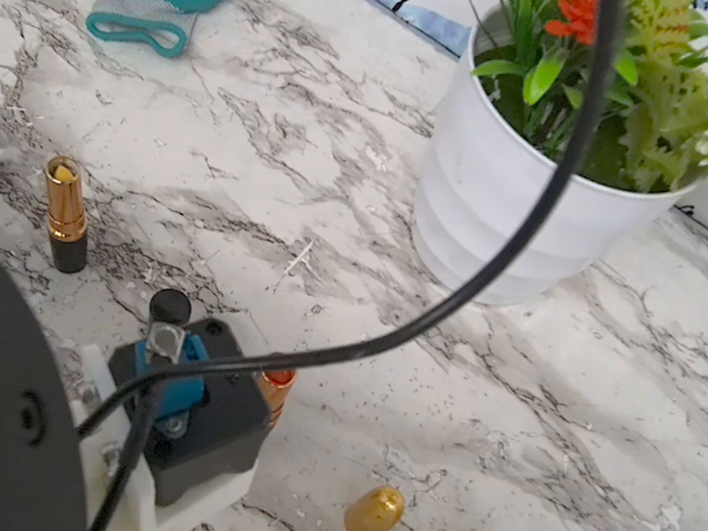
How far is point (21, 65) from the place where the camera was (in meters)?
0.399

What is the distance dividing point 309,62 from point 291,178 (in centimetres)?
10.7

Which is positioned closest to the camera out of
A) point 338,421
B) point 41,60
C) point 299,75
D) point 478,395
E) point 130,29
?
point 338,421

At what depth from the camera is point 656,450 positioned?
15.60 inches

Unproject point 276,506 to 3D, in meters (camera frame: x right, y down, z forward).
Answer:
(-0.038, 0.108, 0.299)

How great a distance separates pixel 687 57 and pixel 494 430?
18.8 cm

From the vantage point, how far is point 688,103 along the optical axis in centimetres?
31.2

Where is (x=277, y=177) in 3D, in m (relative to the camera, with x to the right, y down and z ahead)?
(-0.052, -0.051, 0.418)

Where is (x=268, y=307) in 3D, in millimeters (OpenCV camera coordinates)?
(-50, 23, 361)

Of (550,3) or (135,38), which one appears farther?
(135,38)

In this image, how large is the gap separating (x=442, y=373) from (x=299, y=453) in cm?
10.0

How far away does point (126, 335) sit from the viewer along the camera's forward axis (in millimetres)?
321

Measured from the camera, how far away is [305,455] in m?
0.320

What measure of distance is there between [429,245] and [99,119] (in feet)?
0.705

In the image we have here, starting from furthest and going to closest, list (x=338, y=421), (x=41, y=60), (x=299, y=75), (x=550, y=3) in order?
(x=299, y=75) > (x=41, y=60) > (x=338, y=421) > (x=550, y=3)

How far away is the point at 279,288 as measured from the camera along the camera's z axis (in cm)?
37.0

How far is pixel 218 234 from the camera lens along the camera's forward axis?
1.239 feet

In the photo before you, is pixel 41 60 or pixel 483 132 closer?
pixel 483 132

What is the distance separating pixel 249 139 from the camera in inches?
16.85

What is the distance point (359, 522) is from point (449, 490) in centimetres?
6.3

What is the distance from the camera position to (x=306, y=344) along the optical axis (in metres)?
0.355

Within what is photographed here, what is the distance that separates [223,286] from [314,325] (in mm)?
55

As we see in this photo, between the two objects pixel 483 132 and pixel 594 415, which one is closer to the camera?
pixel 483 132
